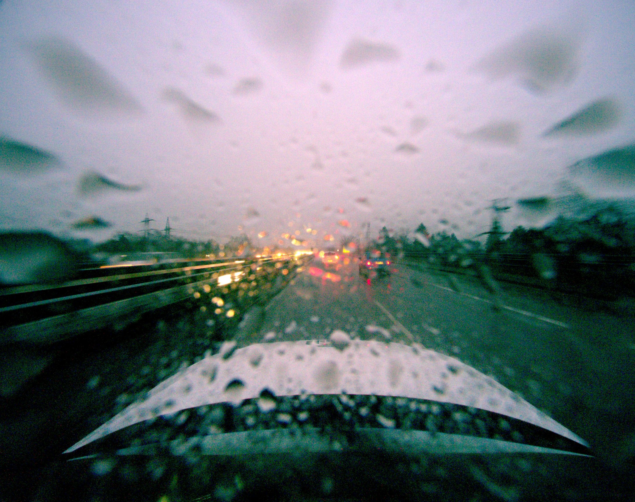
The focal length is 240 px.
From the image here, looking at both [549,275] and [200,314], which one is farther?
[549,275]

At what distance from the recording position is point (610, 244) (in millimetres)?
14367

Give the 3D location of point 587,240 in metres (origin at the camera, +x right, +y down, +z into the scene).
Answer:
(17.82, -0.61, 15.94)

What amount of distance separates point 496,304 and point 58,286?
9725 mm

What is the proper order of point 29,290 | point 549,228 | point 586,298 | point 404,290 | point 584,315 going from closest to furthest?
point 29,290 < point 584,315 < point 586,298 < point 404,290 < point 549,228

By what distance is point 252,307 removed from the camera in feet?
21.5

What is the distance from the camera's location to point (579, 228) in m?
15.0

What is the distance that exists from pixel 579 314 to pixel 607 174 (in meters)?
16.5

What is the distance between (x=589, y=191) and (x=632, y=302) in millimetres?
14143

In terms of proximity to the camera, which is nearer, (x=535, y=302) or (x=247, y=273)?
(x=535, y=302)

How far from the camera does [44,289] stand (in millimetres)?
3907

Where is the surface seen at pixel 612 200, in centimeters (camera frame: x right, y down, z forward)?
(1943, -326, 1587)

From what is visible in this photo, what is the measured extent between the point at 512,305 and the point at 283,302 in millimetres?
6363

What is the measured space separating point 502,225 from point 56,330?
27254 millimetres

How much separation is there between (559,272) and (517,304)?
4.65 m

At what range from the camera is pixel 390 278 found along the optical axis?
1358 centimetres

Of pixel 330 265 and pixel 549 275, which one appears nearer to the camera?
pixel 549 275

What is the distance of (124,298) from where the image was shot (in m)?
3.42

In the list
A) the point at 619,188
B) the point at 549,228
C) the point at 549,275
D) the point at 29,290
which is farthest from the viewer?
the point at 549,228

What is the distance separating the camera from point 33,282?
3369mm

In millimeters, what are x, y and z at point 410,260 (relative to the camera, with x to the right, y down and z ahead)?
(5051, 600, 13475)

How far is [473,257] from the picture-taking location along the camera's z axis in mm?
17347

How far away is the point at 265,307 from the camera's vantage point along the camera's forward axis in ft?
21.0
